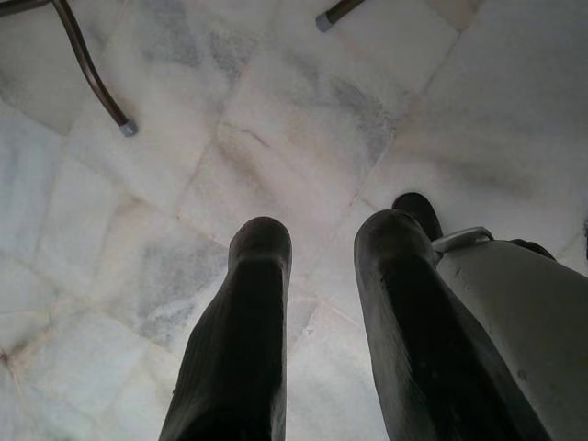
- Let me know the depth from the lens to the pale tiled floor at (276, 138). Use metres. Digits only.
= 0.615
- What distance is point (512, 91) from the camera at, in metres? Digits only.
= 0.546
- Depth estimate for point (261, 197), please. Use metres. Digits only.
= 0.630
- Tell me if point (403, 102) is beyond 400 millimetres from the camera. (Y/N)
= Y.
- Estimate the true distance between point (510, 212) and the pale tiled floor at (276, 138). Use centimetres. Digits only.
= 37.9
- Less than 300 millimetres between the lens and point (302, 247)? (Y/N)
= N.
